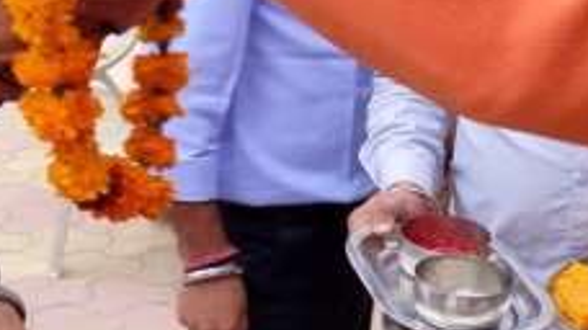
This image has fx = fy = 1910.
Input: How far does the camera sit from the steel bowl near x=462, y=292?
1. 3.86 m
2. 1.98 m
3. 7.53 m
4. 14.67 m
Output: 2
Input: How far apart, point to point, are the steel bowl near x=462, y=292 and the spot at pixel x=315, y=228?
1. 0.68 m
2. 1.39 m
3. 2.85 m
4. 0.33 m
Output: 4
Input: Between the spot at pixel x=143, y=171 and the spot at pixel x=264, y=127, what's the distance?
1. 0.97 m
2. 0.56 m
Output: 2
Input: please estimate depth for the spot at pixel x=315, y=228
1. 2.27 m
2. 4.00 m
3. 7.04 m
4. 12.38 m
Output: 1
